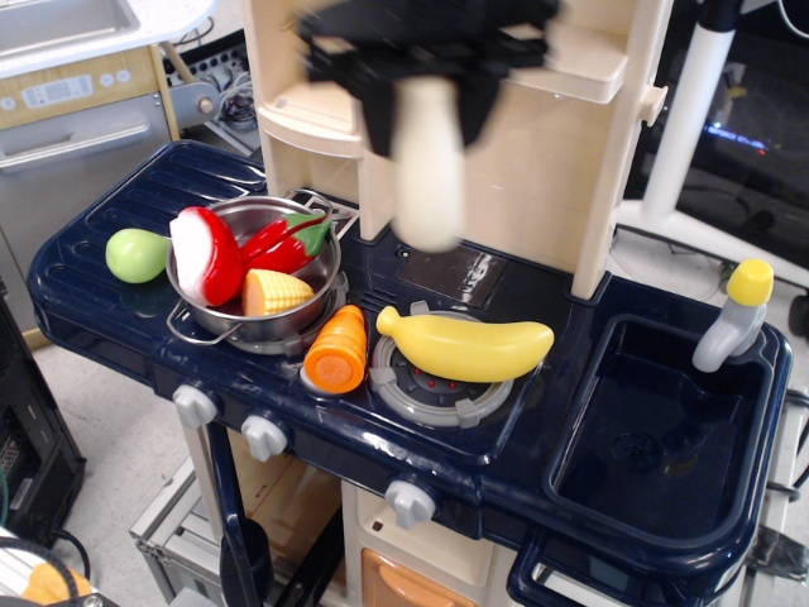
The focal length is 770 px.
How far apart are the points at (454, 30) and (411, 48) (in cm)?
2.6
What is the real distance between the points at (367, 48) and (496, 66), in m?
0.052
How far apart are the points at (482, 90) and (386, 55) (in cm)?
4.2
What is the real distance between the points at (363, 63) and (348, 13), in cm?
1.9
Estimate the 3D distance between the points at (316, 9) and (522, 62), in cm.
8.7
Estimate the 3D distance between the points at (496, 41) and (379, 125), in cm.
5.9
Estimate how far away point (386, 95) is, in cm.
31.2
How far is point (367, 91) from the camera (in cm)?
30.8
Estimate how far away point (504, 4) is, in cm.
30.1
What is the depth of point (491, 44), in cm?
30.8
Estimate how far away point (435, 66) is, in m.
0.314
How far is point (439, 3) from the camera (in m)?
0.279
